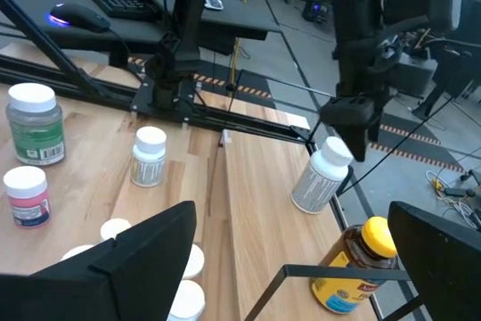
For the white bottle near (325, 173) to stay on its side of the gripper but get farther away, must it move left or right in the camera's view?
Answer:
right
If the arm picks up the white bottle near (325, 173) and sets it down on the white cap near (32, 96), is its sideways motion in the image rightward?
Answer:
no
